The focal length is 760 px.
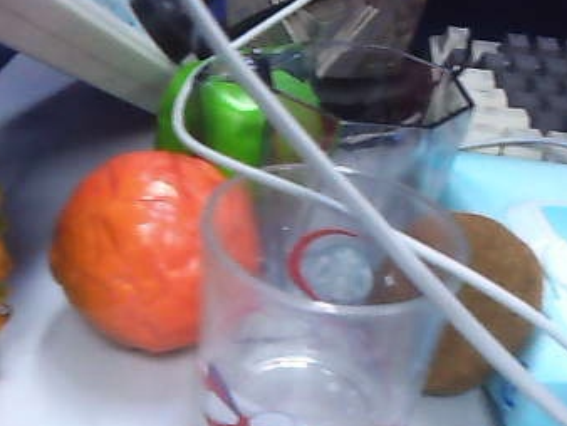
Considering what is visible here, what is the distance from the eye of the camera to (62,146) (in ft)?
1.429

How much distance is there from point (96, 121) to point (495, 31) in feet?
0.914

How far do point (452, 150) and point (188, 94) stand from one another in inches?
4.94

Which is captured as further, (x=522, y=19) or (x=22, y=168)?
(x=522, y=19)

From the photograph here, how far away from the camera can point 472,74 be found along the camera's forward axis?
48.0cm

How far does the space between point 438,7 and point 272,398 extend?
0.378 meters

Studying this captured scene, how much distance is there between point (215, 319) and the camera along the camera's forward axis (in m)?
0.224

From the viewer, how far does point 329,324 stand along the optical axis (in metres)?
0.203

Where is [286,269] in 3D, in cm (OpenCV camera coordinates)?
(0.1, 2.0, 26.6)

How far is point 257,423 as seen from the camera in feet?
0.740

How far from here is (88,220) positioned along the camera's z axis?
276mm

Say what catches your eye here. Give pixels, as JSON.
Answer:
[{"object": "clear drinking glass", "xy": [311, 361]}]

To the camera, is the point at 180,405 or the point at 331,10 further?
the point at 331,10

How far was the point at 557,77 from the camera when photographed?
0.482 metres

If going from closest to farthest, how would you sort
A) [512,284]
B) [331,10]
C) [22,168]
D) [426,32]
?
[512,284], [22,168], [331,10], [426,32]

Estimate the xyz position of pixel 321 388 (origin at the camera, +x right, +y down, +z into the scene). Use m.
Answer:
(0.011, 0.050, 0.214)

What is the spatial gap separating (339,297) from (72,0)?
163 mm

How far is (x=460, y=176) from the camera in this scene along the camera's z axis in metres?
0.368
